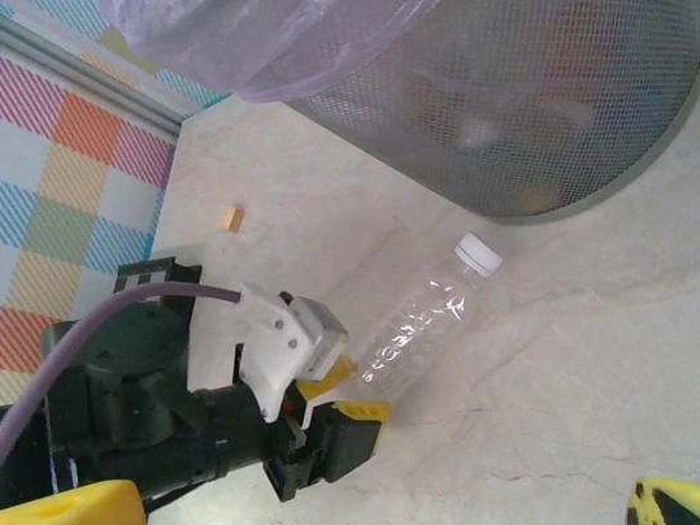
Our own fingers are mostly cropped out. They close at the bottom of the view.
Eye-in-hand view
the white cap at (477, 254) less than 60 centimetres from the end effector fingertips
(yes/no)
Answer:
yes
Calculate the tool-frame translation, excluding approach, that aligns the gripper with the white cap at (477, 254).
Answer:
3.0 inches right, 2.4 inches down
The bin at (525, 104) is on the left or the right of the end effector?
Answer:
right
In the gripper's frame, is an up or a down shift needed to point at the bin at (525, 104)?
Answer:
up
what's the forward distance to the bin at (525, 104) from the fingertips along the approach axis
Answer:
approx. 8.0 inches
